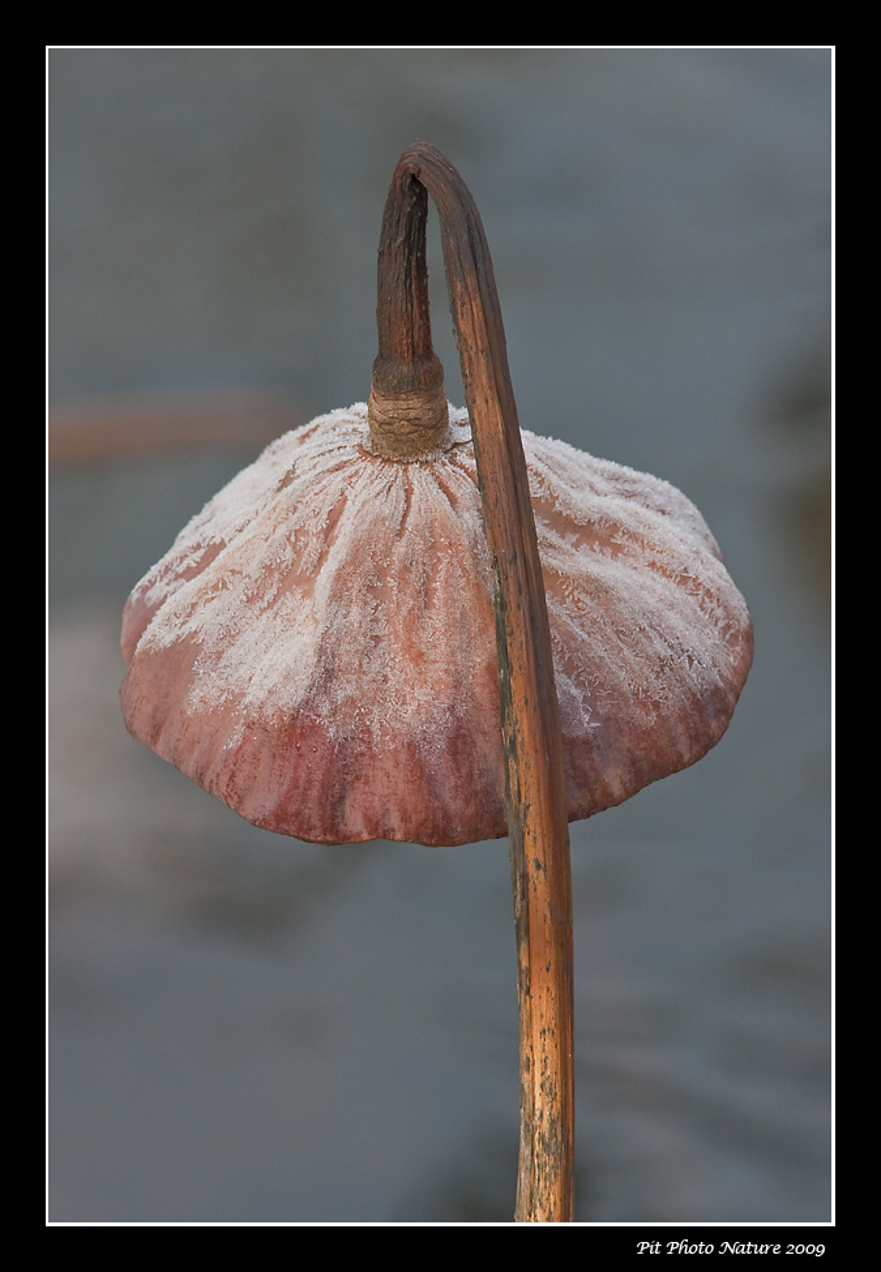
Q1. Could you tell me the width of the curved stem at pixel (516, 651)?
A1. 0.7 centimetres.

